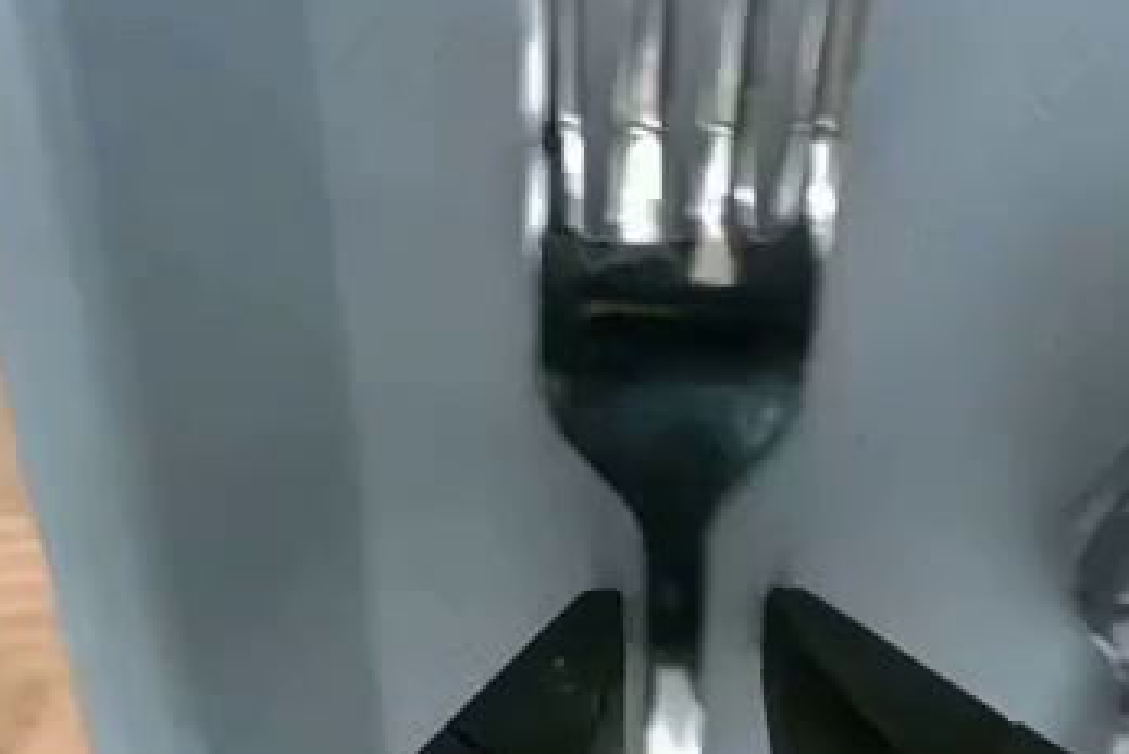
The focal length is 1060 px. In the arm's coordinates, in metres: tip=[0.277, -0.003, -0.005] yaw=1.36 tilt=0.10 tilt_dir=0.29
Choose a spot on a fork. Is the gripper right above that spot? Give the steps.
Fork: at (686, 249)
Where the gripper would land: (693, 629)
Gap right in the picture ≈ -0.002 m
Gap up in the picture ≈ 0.041 m
Picture right, in the arm's axes = (cos(yaw), sin(yaw)) = (cos(1.36), sin(1.36)) = (0.209, 0.978)
Picture up, in the arm's axes = (-sin(yaw), cos(yaw)) = (-0.978, 0.209)
Move = gap right × picture right + gap up × picture up = -0.002 × (0.209, 0.978) + 0.041 × (-0.978, 0.209) = (-0.041, 0.007) m
Target = tip + move = (0.277, -0.003) + (-0.041, 0.007) = (0.236, 0.004) m
Length of the move = √((-0.041)² + 0.007²) = 0.042 m
Lined up (within 0.02 m)? 0.042 ≥ 0.02, so no
